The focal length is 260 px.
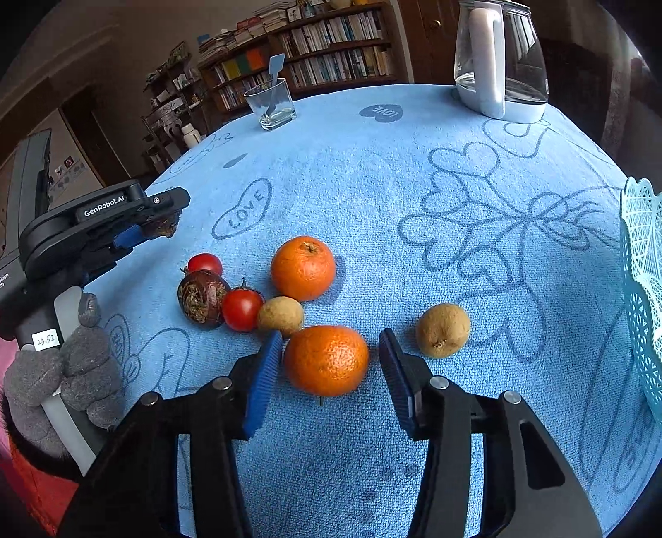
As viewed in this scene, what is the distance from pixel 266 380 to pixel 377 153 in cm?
22.5

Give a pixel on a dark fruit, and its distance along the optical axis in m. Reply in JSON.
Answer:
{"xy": [202, 298], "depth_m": 0.149}

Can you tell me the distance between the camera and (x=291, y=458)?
0.337 ft

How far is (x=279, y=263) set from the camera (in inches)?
5.56

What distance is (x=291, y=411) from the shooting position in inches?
4.64

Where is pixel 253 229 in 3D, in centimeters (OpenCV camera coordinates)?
(-6.6, -3.6, 21.4)

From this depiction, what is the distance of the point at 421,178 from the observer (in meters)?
0.195

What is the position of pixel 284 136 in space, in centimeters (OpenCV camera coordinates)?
(-6.2, -18.9, 32.0)

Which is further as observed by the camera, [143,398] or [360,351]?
[360,351]

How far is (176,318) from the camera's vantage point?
17.7 cm

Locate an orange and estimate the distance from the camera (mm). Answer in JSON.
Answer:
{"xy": [326, 360], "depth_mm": 99}

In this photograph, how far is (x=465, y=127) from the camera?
0.761 feet

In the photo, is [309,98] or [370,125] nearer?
[370,125]

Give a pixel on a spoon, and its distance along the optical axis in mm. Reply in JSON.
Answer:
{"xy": [271, 104], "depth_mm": 334}

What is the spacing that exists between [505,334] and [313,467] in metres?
0.121

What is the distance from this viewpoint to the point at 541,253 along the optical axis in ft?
0.413

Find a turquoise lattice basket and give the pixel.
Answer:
(641,248)

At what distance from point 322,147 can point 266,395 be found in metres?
0.261

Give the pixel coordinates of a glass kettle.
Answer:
(499, 62)

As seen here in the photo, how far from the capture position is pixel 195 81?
1755mm

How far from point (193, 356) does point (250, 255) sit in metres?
0.090

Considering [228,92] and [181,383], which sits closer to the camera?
[181,383]
